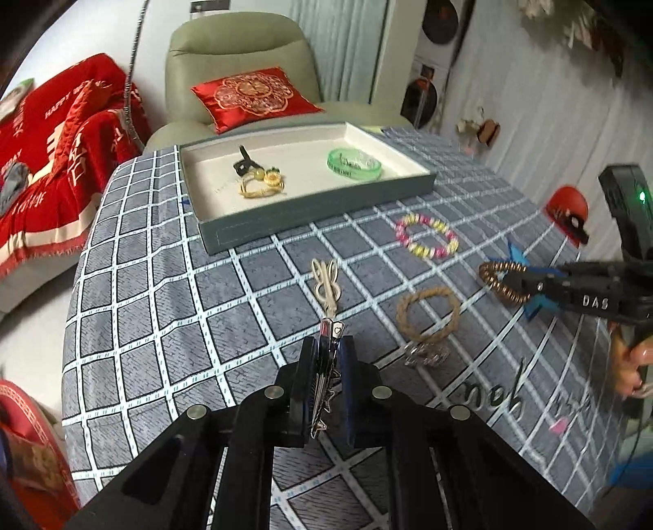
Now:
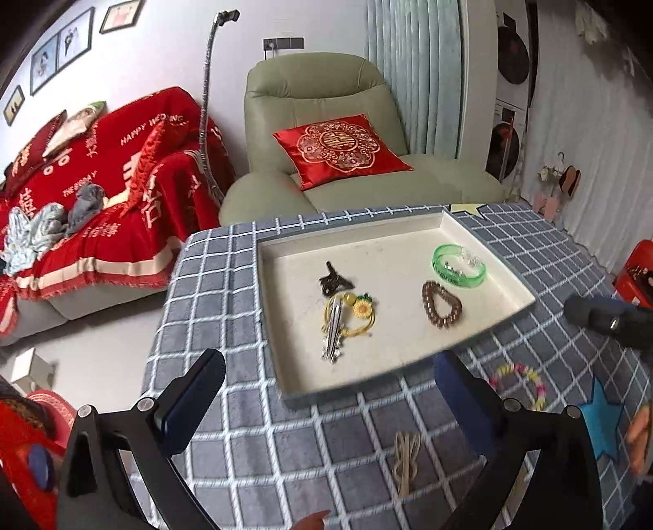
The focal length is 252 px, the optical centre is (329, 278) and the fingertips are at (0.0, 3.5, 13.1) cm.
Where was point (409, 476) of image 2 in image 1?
[333, 296]
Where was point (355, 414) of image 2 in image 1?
[270, 249]
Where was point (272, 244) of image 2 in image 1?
[192, 150]
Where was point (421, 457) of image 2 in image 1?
[342, 279]
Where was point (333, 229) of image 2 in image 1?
[246, 135]
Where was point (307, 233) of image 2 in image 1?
[224, 139]
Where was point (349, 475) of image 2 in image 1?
[271, 299]
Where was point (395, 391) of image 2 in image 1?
[306, 231]
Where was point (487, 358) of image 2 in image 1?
[392, 212]
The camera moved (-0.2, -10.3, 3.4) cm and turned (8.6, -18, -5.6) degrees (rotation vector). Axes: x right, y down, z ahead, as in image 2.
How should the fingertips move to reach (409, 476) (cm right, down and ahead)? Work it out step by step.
Match in image 1: (333, 296)
Lens distortion: too large to triangulate
Estimated depth ≈ 13.5 cm
Right of the camera ≈ 5.8 cm
Down from the camera ≈ 14.5 cm
From the fingertips = (right, down, depth) − fingertips = (5.8, 14.5, 13.5) − (0.0, 3.5, 13.1) = (5.8, 11.0, 0.4) cm
Would the fingertips close on that exact spot? no
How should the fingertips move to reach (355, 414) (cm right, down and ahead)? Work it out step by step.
Match in image 1: (270, 249)
Lens distortion: too large to triangulate
Estimated depth ≈ 17.9 cm
Right of the camera ≈ 2.1 cm
Down from the camera ≈ 10.8 cm
From the fingertips = (right, down, depth) − fingertips = (2.1, 10.8, 17.9) − (0.0, 3.5, 13.1) = (2.1, 7.3, 4.8) cm
Would the fingertips close on that exact spot? no
